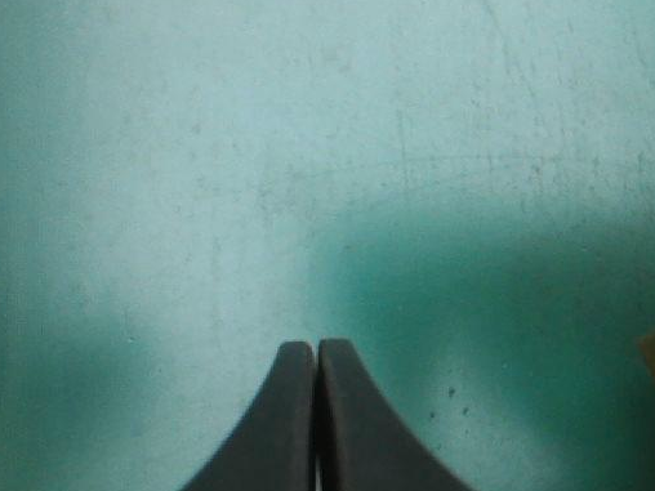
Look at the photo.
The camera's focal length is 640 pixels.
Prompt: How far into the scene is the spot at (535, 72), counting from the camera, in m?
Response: 0.327 meters

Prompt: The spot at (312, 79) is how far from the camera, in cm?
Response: 27.2 centimeters

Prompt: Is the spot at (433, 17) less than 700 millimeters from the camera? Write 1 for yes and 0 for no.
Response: 1

